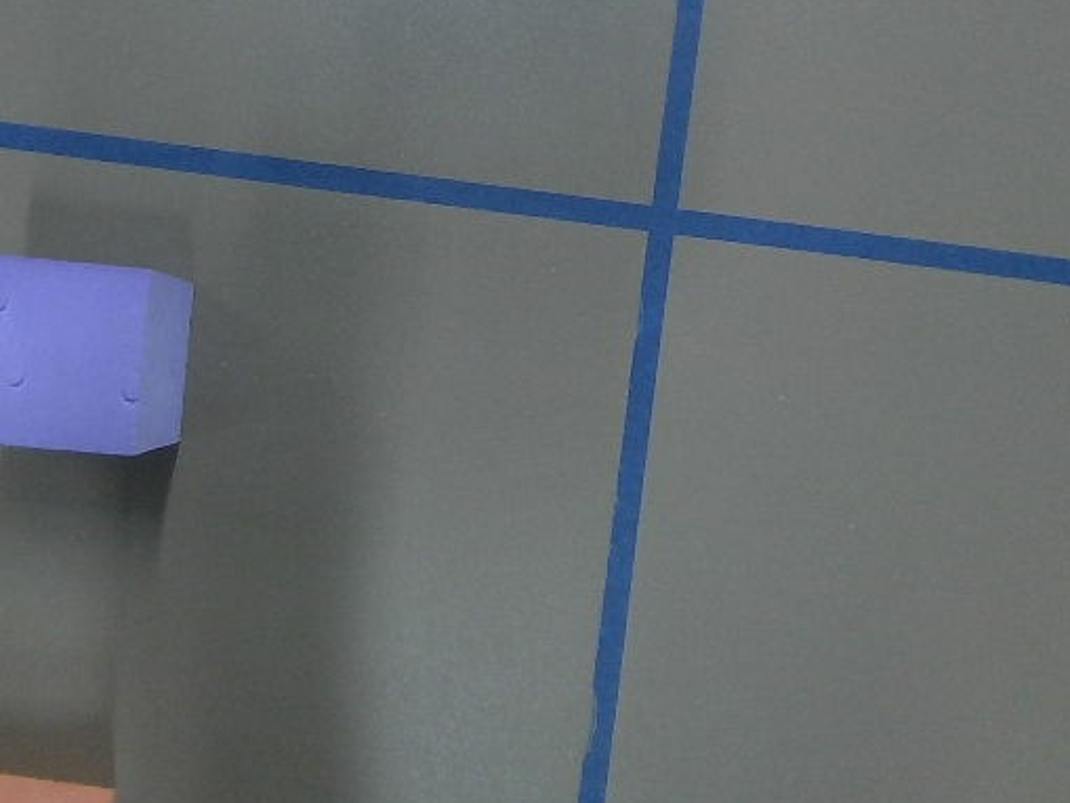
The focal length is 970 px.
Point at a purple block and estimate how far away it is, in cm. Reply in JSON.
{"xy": [70, 352], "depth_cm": 30.7}
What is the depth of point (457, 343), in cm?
37.4
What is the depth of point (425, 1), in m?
0.377
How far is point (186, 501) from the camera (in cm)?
36.9
